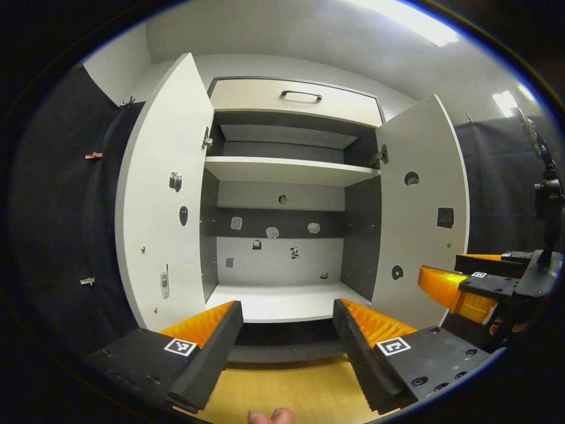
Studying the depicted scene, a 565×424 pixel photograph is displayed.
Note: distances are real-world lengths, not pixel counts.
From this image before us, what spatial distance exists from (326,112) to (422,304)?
26.6 centimetres

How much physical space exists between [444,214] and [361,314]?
109 millimetres

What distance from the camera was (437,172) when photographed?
11.6 centimetres

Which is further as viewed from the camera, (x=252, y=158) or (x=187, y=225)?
(x=252, y=158)

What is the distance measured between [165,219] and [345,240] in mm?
305

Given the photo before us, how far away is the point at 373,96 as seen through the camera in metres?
0.21

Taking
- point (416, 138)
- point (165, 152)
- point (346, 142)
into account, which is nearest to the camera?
point (165, 152)

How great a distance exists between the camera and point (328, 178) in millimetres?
272

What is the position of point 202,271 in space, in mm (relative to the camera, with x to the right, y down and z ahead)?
(-96, 80, 201)

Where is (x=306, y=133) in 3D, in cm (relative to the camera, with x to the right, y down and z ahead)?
(3.7, -14.1, 27.5)

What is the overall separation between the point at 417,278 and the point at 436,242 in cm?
4.5

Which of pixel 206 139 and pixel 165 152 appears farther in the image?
pixel 206 139

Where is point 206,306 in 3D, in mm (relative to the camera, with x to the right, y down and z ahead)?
(-100, 139, 203)

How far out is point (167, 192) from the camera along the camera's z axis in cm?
11.1

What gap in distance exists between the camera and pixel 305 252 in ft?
1.11

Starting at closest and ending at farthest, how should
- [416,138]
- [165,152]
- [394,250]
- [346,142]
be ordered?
[165,152] → [416,138] → [394,250] → [346,142]

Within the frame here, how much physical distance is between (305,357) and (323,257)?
0.21 metres

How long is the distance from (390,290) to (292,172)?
207mm

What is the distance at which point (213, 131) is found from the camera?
8.42 inches

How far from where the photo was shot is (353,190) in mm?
305

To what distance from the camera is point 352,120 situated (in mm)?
208

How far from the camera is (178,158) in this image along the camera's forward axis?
123 millimetres

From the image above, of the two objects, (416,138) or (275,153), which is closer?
(416,138)
